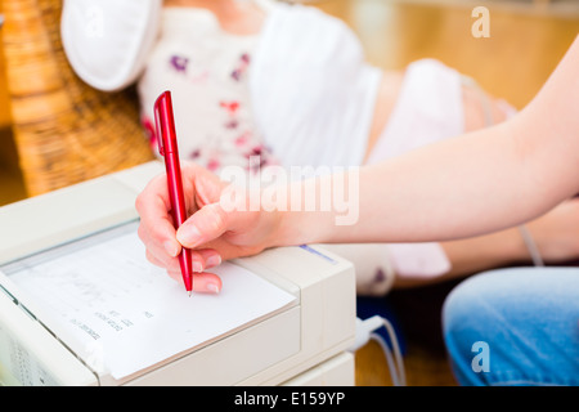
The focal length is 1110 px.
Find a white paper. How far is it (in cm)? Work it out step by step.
Location: (137, 305)
Opposite edges: (10, 277), (288, 303)
Apparent size = sqrt((288 - 10)^2 + (303 - 277)^2) = 279 px
True size: about 19.3 cm
Distance = focal length * true size / apparent size = 1110 * 19.3 / 279 = 76.8 cm
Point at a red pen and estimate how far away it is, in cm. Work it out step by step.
Location: (173, 174)
Opposite edges: (162, 94), (191, 290)
Apparent size = sqrt((191 - 162)^2 + (290 - 94)^2) = 198 px
True size: about 13.6 cm
Distance = focal length * true size / apparent size = 1110 * 13.6 / 198 = 76.2 cm
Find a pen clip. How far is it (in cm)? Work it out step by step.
Location: (158, 128)
Opposite edges: (157, 99), (161, 155)
Apparent size = sqrt((161 - 157)^2 + (155 - 99)^2) = 56 px
True size: about 3.9 cm
Distance = focal length * true size / apparent size = 1110 * 3.9 / 56 = 77.3 cm
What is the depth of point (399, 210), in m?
0.896
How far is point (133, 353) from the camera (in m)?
0.718
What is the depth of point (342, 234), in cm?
88.5
